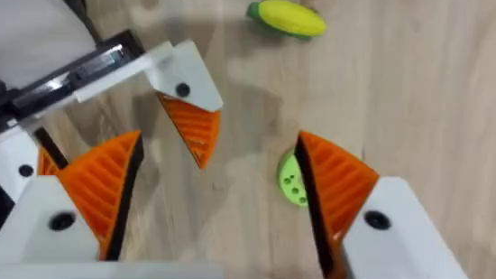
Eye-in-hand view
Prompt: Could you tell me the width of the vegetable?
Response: 34 mm.

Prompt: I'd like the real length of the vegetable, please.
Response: 88 mm.

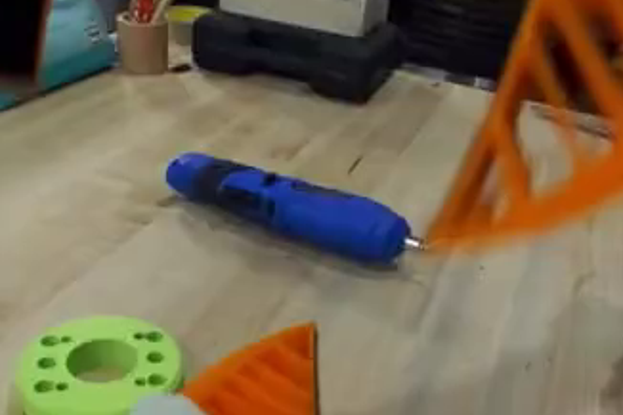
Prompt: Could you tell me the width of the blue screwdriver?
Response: 47 mm.

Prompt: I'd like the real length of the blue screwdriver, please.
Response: 216 mm.

